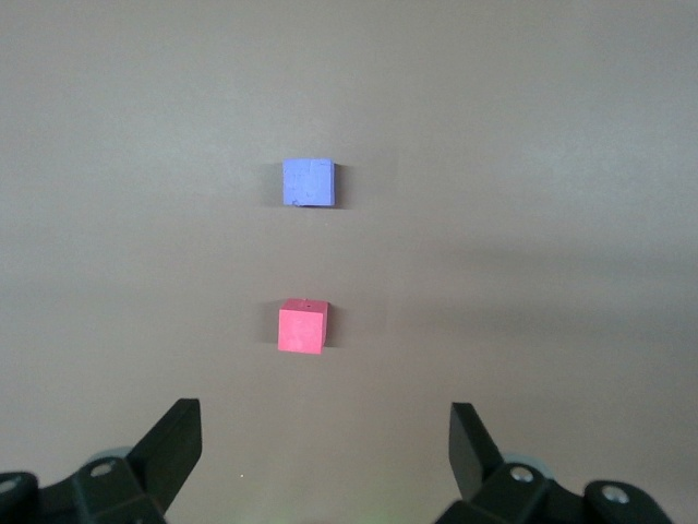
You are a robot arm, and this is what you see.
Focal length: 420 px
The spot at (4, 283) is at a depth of 644 millimetres.
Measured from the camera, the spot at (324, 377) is 648 millimetres away.
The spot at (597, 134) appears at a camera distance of 572 millimetres.
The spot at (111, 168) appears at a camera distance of 609 millimetres.
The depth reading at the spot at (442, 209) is 598 millimetres.
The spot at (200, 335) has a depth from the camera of 646 millimetres.
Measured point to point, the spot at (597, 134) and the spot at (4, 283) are 894 millimetres apart.
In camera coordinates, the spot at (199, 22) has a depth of 570 millimetres.
